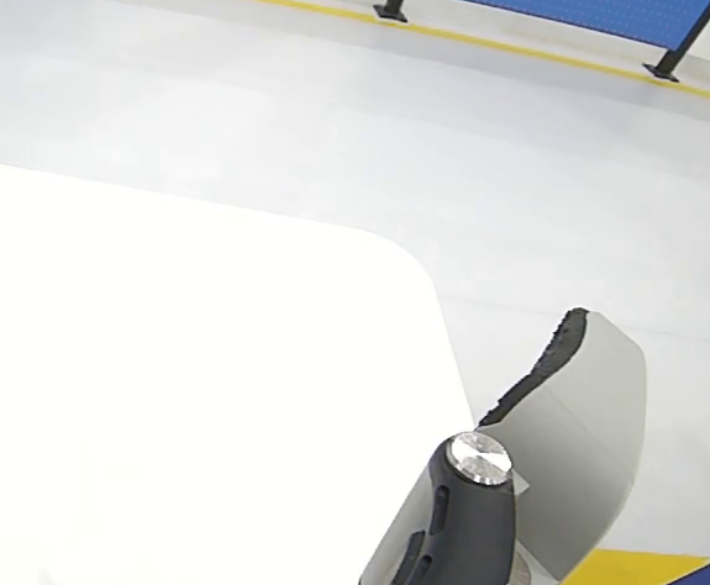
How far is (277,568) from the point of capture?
26.9 cm

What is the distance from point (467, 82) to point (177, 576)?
253.8cm

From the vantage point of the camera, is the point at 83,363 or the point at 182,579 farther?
the point at 83,363

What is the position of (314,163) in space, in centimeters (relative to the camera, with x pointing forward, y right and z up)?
(181.9, -13.5, 39.2)

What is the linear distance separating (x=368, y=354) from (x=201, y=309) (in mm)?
106

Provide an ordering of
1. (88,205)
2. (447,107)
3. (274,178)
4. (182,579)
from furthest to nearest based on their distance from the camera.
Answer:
1. (447,107)
2. (274,178)
3. (88,205)
4. (182,579)

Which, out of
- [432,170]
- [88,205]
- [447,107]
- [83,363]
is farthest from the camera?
[447,107]

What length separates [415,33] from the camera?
269.2 centimetres

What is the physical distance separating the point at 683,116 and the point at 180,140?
244.8 centimetres

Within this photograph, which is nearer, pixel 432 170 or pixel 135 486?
pixel 135 486

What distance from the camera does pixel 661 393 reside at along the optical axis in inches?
67.29

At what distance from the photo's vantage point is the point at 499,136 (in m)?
2.311

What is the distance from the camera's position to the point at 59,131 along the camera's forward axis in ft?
4.957

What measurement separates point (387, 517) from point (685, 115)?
326.0 centimetres

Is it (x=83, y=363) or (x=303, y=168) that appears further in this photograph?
(x=303, y=168)

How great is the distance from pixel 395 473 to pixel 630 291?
70.53 inches

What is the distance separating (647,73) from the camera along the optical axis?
10.791 feet

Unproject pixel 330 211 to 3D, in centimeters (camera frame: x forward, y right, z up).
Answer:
(169.6, -8.2, 22.7)

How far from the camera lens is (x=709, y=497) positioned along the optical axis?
152.5 cm

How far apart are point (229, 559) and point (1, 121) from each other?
1.620m

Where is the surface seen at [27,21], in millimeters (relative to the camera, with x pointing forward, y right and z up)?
(1831, -1132, 959)

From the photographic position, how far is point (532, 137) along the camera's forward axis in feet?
7.858

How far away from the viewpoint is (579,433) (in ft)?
0.326
